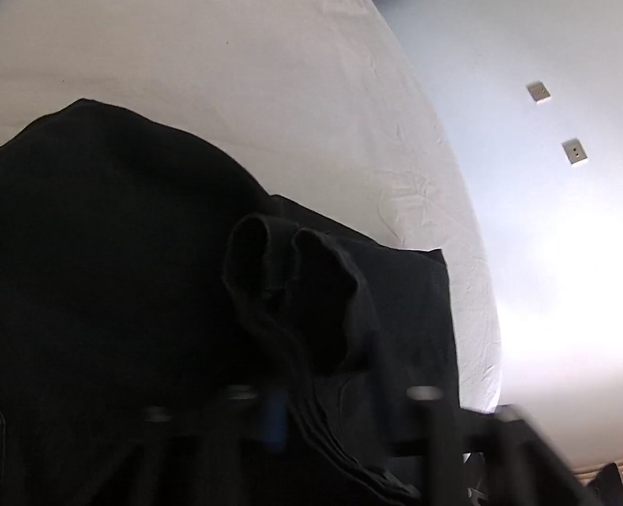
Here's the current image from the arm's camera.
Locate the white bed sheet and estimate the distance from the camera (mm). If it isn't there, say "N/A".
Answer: column 190, row 31, 152 mm
